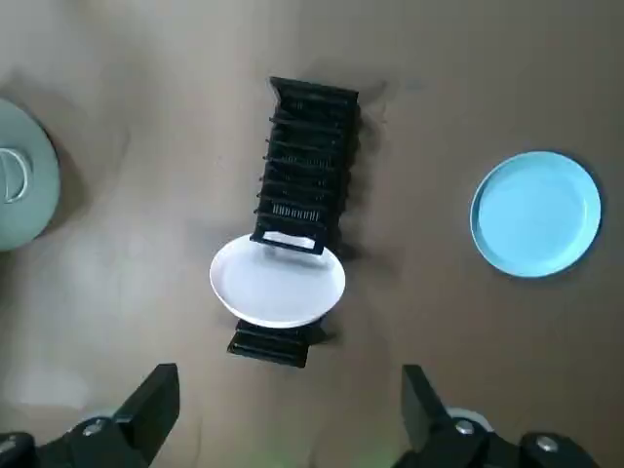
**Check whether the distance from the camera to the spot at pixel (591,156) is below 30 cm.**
no

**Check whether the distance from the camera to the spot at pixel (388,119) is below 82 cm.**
yes

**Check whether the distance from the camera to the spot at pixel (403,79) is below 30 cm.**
no

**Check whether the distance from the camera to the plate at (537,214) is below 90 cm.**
yes

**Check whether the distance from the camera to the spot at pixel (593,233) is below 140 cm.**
yes

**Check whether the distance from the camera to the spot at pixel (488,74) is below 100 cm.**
yes

